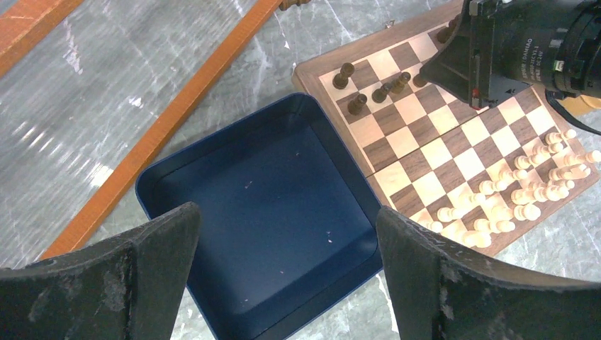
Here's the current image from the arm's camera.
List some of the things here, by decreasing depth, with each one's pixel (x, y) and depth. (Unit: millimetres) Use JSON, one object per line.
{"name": "light wooden chess piece", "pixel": [553, 137], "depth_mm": 368}
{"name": "light wooden chess piece", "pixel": [553, 148], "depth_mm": 366}
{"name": "light wooden chess piece", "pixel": [523, 162], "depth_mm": 355}
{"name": "light wooden chess piece", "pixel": [592, 156], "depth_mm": 344}
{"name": "light wooden chess piece", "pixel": [509, 176], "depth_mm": 343}
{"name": "wooden chessboard", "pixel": [419, 149], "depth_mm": 343}
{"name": "light wooden chess piece", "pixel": [486, 187], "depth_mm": 339}
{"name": "dark brown chess piece", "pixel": [399, 83], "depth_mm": 338}
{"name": "dark brown chess piece", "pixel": [380, 94], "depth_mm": 338}
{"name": "light wooden chess piece", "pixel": [499, 212], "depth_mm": 334}
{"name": "dark brown chess piece", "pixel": [340, 81], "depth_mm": 334}
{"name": "light wooden chess piece", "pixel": [581, 171], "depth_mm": 332}
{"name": "light wooden chess piece", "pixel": [466, 200], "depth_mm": 331}
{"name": "dark blue tray", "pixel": [289, 215], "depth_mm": 328}
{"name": "dark brown chess piece", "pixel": [355, 107], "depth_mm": 326}
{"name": "light wooden chess piece", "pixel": [446, 214], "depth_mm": 325}
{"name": "light wooden chess piece", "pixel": [499, 227], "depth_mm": 310}
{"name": "light wooden chess piece", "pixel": [529, 212], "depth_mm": 302}

